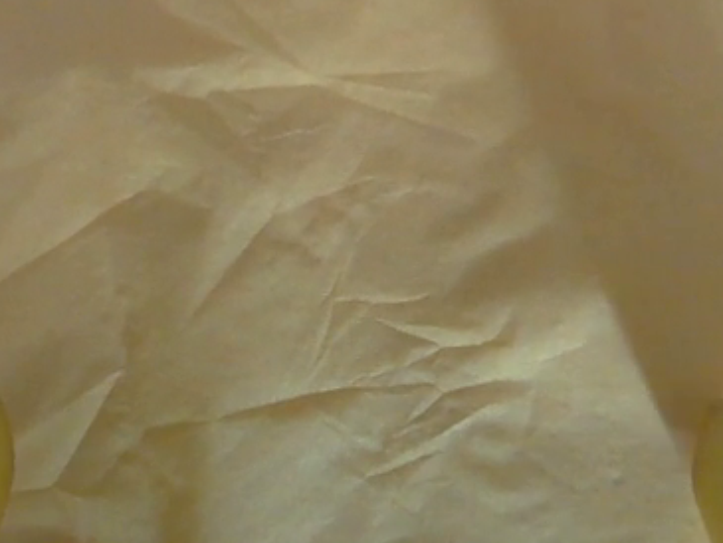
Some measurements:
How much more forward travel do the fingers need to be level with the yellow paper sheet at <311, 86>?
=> 2.5 centimeters from the fingertips.
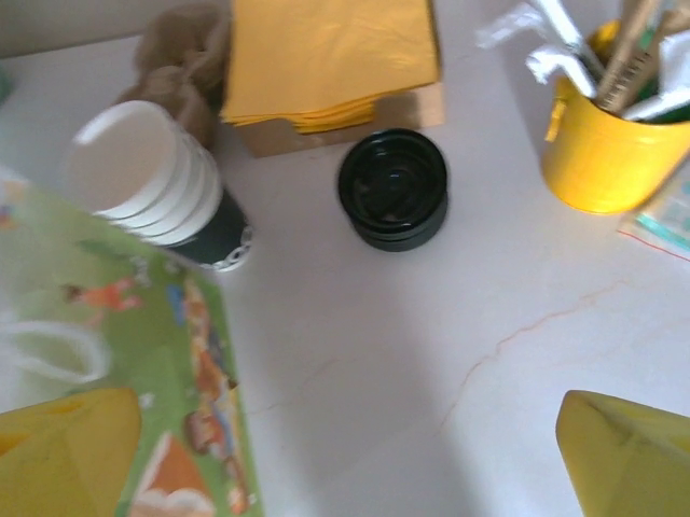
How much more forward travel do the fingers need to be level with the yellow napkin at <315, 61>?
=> 39.0 centimeters from the fingertips.
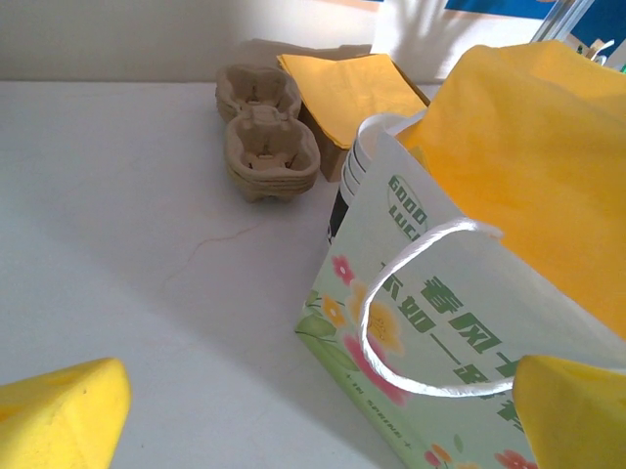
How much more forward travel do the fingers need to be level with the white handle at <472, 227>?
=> 7.5 centimeters from the fingertips.
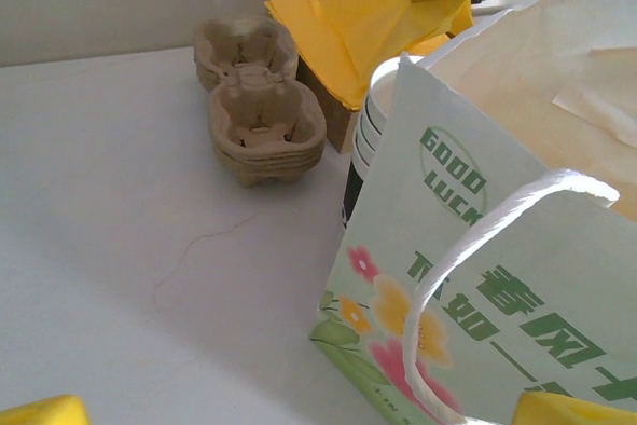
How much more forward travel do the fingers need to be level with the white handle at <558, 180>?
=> 1.6 centimeters from the fingertips.
